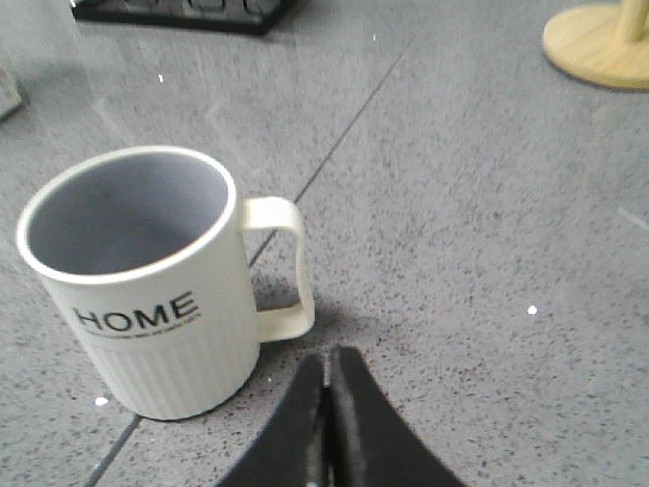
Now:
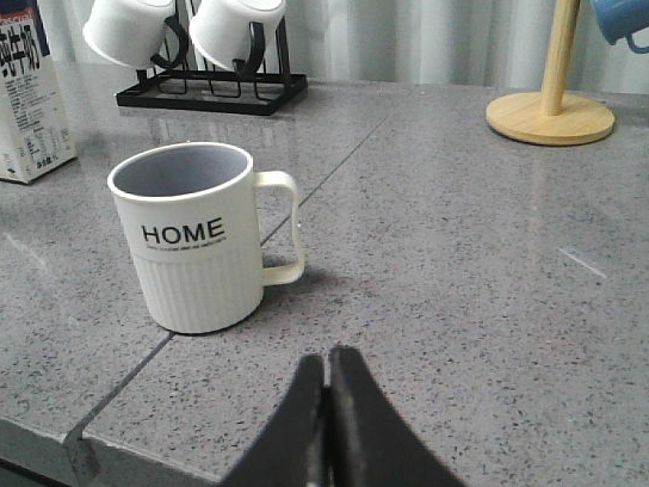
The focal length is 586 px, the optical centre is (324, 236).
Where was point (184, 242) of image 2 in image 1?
[138, 329]
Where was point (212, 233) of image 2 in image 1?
[180, 312]
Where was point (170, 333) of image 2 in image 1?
[135, 417]
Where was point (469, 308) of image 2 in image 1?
[540, 378]
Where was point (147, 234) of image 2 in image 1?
[83, 318]
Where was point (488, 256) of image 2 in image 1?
[560, 282]
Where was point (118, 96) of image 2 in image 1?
[74, 9]
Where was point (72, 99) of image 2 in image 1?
[20, 10]
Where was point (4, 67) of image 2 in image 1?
out of view
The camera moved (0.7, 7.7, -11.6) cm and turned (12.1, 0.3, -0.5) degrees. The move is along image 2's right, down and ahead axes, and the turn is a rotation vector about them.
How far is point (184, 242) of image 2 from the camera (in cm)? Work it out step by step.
Same point in image 1: (138, 329)
Lens distortion: small
Corrected for the turn = (138, 329) rotated by (-12.1, -0.3, 0.5) degrees = (122, 461)
Shift in y = 461 - 242 = 219 px
Pixels from centre = 461 - 236 = 225 px
Depth = (focal length × move down - pixels from centre × move ahead) / shift = (586 × 7.7 - 225 × (-11.6)) / 219 = (4512.2 - (-2610)) / 219 = 7122.2 / 219 = 32.5 cm
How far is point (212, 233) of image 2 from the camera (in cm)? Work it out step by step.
Same point in image 1: (180, 312)
Lens distortion: small
Corrected for the turn = (180, 312) rotated by (-12.1, -0.3, 0.5) degrees = (168, 442)
Shift in y = 442 - 233 = 209 px
Pixels from centre = 442 - 236 = 206 px
Depth = (focal length × move down - pixels from centre × move ahead) / shift = (586 × 7.7 - 206 × (-11.6)) / 209 = (4512.2 - (-2389.6)) / 209 = 6901.8 / 209 = 33.0 cm
